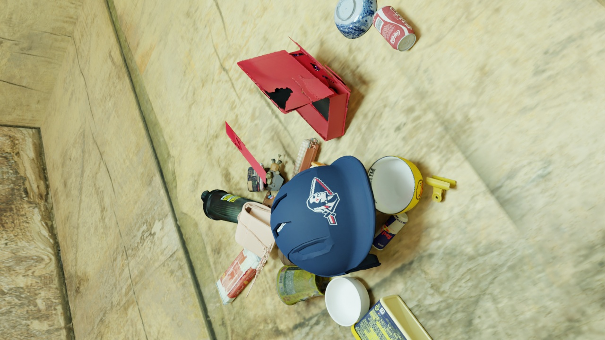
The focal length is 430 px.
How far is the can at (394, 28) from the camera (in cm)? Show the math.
Edges: (376, 11), (410, 48)
Physical size parallel to the image plane ≈ 10.5 cm
Size in the image = √((410 - 376)² + (48 - 11)²) = 50 px
Distance = focal length × physical size / size in the image = 430 × 10.5 / 50 = 90.3 cm
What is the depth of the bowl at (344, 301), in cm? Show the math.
Edges: (347, 276), (347, 326)
Physical size parallel to the image plane ≈ 11.1 cm
Size in the image = 326 - 276 = 50 px
Distance = focal length × physical size / size in the image = 430 × 11.1 / 50 = 95.5 cm
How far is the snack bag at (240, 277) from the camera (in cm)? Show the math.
Edges: (259, 257), (222, 303)
Physical size parallel to the image plane ≈ 17.5 cm
Size in the image = √((259 - 222)² + (303 - 257)²) = 59 px
Distance = focal length × physical size / size in the image = 430 × 17.5 / 59 = 127.5 cm
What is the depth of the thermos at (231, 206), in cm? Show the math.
Edges: (201, 195), (255, 201)
Physical size parallel to the image plane ≈ 16.1 cm
Size in the image = √((255 - 201)² + (201 - 195)²) = 54 px
Distance = focal length × physical size / size in the image = 430 × 16.1 / 54 = 128.2 cm
